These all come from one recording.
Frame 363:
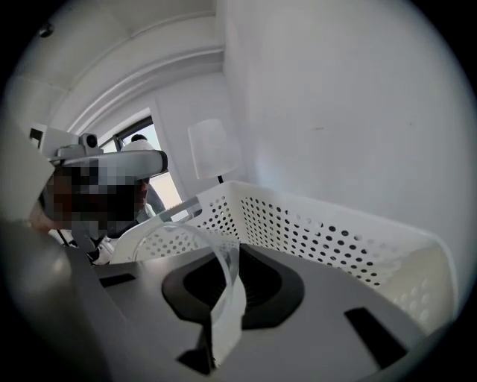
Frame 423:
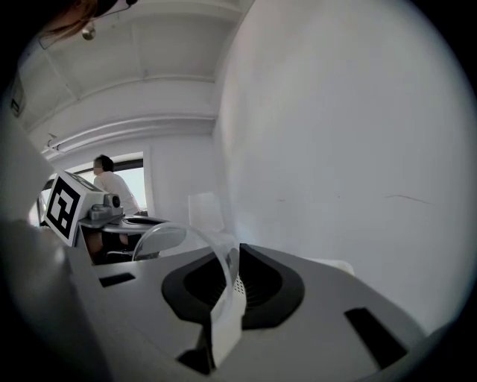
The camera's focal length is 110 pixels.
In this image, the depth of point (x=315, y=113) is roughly 11 inches.
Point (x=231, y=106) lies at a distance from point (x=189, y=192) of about 48 inches.
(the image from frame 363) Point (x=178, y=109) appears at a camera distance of 46 inches.
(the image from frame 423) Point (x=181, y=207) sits 59 inches from the camera.
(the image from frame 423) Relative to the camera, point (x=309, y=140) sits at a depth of 13 inches.
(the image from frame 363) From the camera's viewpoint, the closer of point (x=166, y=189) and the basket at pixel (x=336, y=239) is the basket at pixel (x=336, y=239).
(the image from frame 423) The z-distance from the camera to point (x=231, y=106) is 34 inches.
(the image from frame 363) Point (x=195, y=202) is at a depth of 8 inches.
